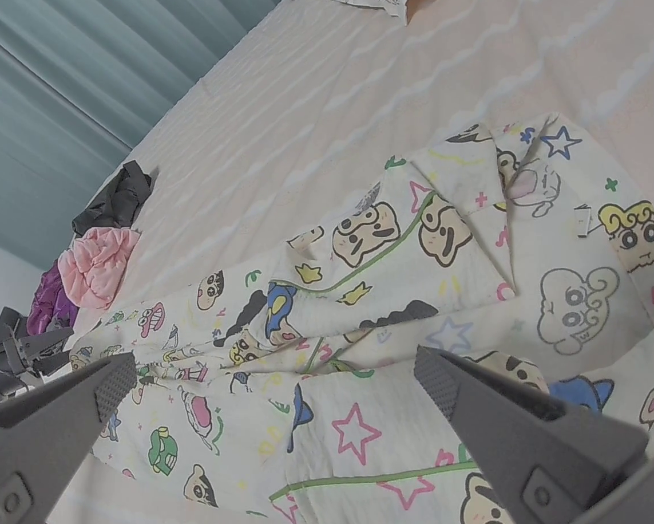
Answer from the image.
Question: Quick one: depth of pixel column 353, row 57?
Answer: 14.1in from the camera.

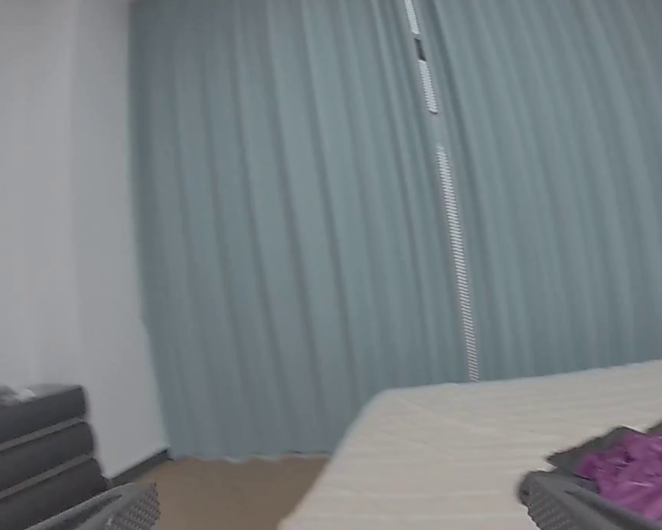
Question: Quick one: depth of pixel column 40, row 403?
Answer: 55.8in from the camera.

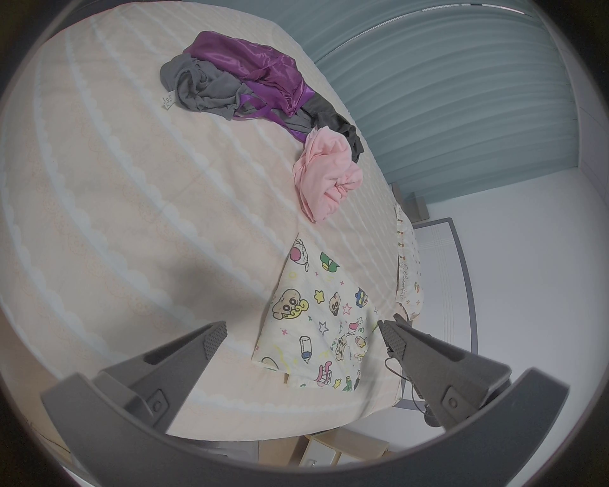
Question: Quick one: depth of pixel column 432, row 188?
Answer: 53.8in from the camera.

